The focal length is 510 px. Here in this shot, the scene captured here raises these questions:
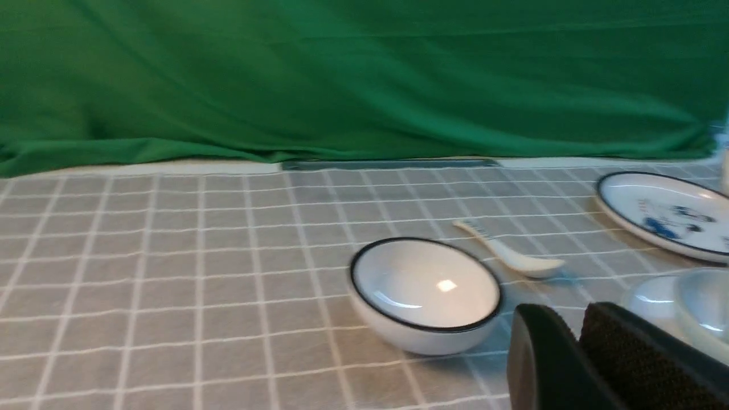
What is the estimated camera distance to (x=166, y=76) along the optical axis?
569mm

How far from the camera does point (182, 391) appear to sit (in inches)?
13.41

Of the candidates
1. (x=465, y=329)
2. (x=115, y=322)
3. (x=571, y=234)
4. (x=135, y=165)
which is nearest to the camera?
(x=465, y=329)

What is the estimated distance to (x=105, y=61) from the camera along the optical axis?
0.546 metres

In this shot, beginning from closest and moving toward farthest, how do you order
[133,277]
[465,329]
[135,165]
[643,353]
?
[643,353]
[465,329]
[133,277]
[135,165]

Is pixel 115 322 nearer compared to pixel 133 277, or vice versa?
pixel 115 322

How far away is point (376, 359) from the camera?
0.378 meters

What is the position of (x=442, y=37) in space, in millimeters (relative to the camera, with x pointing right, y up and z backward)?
(93, 210, -625)

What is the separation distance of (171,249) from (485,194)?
0.360m

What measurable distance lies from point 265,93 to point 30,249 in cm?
29.0

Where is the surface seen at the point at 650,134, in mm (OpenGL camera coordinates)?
(425, 115, -774)

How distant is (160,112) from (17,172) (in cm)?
16.6

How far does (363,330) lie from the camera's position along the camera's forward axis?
403 mm

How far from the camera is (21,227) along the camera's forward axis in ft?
1.603

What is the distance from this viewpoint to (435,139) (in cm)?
68.9

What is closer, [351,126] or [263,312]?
[263,312]

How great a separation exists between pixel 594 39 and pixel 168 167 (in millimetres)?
568

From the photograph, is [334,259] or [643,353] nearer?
[643,353]

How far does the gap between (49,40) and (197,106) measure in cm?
15.6

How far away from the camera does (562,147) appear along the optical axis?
0.748 metres

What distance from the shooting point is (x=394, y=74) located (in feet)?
2.076

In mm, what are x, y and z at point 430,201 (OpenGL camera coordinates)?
(76, 12, -597)

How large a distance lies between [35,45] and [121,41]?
82mm
